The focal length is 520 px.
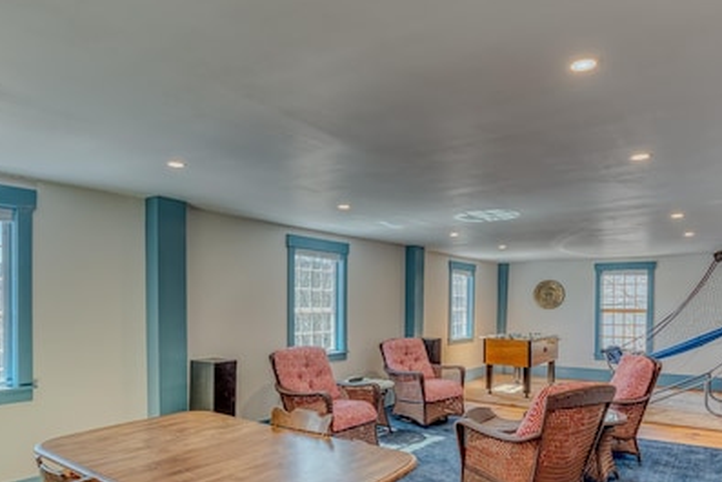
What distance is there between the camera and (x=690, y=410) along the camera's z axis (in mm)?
6603

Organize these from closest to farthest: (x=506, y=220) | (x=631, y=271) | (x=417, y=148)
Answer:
(x=417, y=148)
(x=506, y=220)
(x=631, y=271)

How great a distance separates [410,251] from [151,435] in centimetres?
521

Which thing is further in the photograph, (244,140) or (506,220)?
(506,220)

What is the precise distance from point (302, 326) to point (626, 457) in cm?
367

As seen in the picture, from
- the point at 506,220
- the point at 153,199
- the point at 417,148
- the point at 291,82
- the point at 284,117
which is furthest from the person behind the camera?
the point at 506,220

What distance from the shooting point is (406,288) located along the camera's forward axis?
293 inches

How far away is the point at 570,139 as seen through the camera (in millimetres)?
2671

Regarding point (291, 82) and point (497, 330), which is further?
point (497, 330)

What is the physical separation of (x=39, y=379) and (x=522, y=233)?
4997 mm

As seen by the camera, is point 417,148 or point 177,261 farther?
point 177,261

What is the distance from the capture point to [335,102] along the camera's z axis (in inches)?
89.3

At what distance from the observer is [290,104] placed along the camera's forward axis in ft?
7.56

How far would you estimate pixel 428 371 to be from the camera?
259 inches

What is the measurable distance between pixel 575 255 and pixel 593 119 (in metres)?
7.00

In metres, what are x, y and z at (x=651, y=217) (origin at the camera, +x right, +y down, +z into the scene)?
(2.88, -0.23, 4.95)

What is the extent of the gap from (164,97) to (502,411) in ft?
19.1

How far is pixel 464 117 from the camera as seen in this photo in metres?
2.40

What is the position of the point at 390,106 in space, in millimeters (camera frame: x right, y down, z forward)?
(135, -571, 2288)

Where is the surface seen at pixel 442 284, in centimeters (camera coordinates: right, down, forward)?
(139, 75, 851)

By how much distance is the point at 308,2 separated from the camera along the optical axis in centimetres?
154

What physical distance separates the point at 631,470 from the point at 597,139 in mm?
3178

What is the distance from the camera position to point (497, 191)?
391 centimetres
